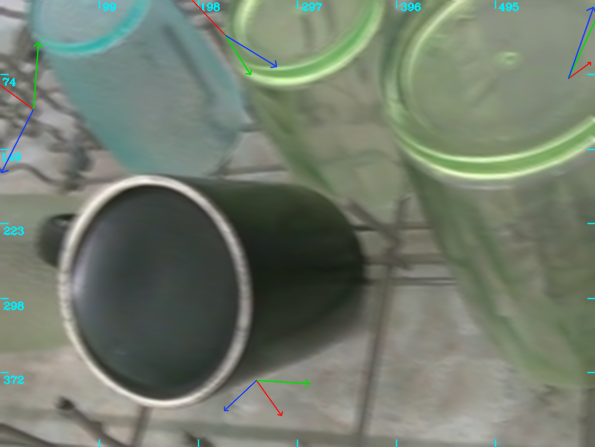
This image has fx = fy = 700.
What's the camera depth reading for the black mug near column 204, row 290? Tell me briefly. 23.5 cm, roughly.
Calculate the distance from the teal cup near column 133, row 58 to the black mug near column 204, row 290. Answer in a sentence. I'd say 12.8 cm.
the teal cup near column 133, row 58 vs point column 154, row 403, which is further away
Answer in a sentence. The teal cup near column 133, row 58 is the more distant one.
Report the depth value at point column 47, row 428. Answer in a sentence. The depth is 38.9 cm.
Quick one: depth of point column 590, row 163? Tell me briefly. 14.7 cm.
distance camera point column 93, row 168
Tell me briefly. Around 45.0 cm.
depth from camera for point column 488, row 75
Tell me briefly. Roughly 15.5 cm from the viewpoint.
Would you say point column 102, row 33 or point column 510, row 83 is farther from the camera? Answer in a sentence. It's point column 102, row 33.
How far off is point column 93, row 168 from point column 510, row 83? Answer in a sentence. I get 34.4 cm.
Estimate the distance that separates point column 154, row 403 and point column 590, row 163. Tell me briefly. Estimated: 16.3 cm.
